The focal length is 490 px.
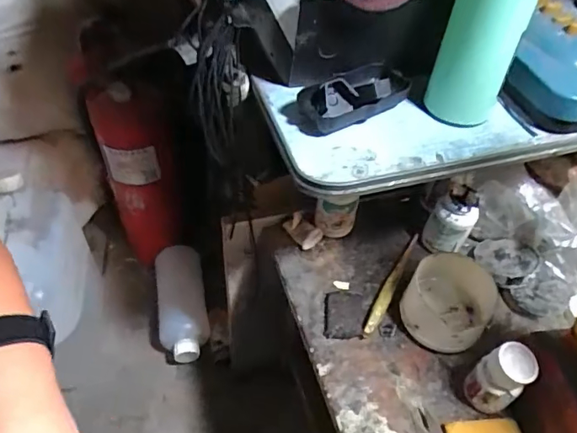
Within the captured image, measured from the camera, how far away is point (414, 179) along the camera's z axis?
438mm

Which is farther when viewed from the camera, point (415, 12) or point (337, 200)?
point (337, 200)

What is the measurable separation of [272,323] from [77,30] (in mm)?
564

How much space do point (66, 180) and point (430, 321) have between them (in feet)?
2.700

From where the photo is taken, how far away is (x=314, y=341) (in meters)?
0.526

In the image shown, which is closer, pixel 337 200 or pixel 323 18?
pixel 323 18

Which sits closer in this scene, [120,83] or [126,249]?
[120,83]

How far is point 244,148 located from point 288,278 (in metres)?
0.161

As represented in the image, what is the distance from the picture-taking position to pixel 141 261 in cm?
103.3

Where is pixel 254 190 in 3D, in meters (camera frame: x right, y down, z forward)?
(-0.042, -0.032, 0.613)

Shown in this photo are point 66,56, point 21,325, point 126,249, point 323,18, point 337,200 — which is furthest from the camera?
point 126,249

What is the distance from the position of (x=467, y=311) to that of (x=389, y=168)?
8.91 inches

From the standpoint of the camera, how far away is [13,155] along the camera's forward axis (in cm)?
100.4

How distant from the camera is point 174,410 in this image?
0.879 meters

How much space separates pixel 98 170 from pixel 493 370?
84.4cm

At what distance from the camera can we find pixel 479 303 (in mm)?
553

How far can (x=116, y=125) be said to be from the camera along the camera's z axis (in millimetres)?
795

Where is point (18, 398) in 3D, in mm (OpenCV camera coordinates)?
(-151, 102, 278)

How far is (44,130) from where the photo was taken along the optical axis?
991 millimetres

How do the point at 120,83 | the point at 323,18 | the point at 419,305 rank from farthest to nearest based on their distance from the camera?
the point at 120,83
the point at 419,305
the point at 323,18

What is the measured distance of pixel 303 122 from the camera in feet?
1.525

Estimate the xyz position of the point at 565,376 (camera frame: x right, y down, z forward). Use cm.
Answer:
(24.3, 14.1, 43.3)

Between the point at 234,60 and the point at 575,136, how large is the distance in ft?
1.133
